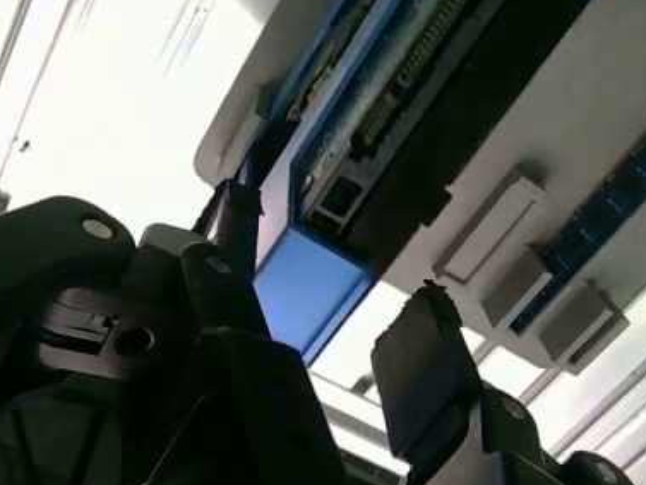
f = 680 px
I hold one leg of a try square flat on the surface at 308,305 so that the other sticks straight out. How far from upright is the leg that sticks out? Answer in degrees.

2°.

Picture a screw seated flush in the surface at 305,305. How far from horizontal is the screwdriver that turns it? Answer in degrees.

88°.

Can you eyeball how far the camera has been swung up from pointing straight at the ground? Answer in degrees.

25°.

